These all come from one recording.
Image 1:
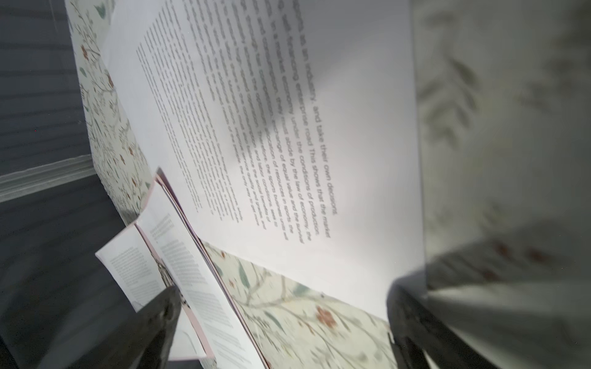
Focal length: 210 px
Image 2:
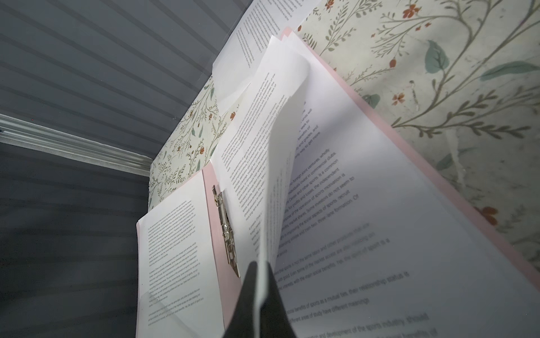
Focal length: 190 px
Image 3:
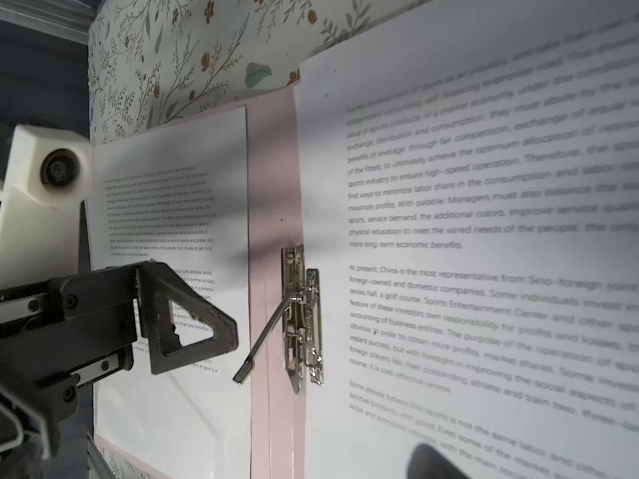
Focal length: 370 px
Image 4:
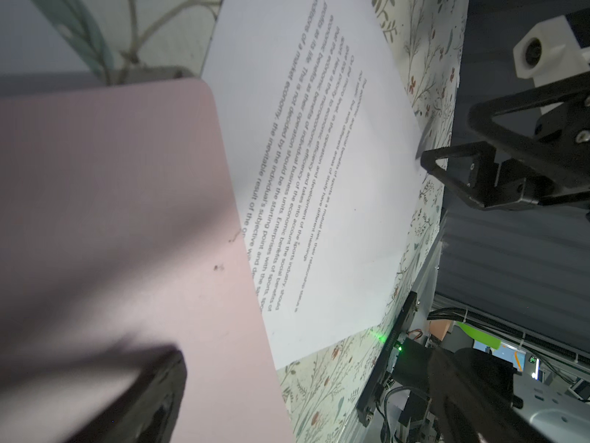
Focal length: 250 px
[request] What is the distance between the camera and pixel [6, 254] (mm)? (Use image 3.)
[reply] 149 mm
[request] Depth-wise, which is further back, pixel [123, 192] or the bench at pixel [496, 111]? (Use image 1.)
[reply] pixel [123, 192]
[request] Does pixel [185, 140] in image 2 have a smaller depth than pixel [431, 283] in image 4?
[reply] yes
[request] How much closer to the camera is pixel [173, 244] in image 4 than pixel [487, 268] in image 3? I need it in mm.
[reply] 97 mm
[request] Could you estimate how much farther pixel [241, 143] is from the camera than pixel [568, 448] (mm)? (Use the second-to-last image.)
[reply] 125 mm
